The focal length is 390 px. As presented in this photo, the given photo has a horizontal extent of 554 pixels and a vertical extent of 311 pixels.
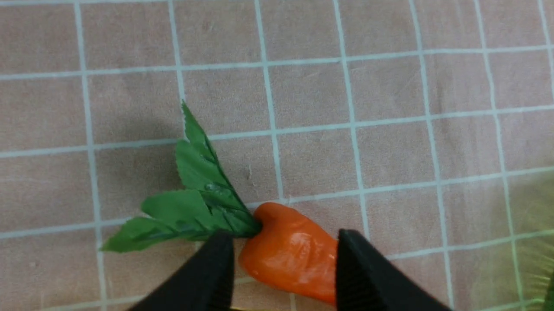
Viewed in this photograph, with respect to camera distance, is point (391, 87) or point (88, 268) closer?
point (88, 268)

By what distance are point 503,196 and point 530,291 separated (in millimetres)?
62

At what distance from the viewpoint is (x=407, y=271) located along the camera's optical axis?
0.232 meters

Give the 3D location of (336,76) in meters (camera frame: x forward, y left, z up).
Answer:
(0.237, -0.035, 0.051)

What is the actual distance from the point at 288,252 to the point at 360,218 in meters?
0.067

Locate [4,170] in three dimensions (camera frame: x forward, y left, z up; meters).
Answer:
(0.186, 0.131, -0.005)

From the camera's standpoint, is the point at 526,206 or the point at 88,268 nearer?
the point at 88,268

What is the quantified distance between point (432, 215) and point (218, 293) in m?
0.184

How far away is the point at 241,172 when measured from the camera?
217mm

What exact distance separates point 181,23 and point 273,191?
107 millimetres

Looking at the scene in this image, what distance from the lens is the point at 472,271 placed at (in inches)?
9.35

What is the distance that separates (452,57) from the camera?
255 millimetres

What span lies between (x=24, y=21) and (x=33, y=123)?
0.176ft

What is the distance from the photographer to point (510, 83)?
261 millimetres

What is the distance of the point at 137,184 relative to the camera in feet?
0.665

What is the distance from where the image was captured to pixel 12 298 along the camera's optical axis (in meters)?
0.184

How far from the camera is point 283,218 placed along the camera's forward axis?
190mm

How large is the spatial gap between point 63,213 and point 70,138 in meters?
0.037

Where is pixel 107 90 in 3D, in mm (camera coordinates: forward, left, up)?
(203, 89, 36)

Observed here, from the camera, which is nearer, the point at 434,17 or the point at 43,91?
the point at 43,91

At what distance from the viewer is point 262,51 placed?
0.746ft
